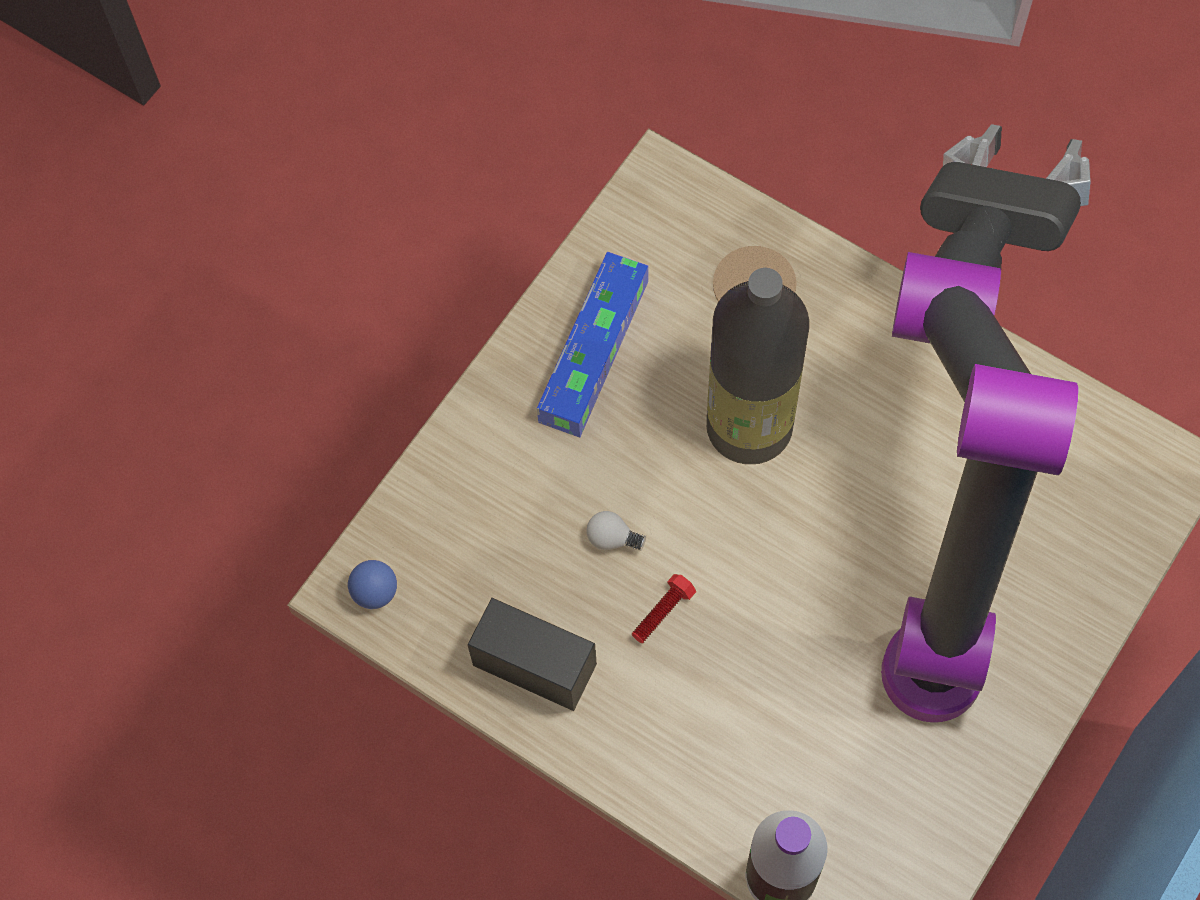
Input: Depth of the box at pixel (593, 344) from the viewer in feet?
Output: 6.9 feet
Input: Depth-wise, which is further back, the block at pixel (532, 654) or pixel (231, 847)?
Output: Pixel (231, 847)
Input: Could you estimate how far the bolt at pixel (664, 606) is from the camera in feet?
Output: 6.6 feet
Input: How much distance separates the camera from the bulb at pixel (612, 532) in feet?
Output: 6.6 feet
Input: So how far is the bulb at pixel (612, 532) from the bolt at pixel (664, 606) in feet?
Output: 0.3 feet
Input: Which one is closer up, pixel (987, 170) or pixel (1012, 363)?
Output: Pixel (1012, 363)
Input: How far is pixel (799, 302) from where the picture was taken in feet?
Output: 6.1 feet
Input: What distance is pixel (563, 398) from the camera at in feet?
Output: 6.8 feet
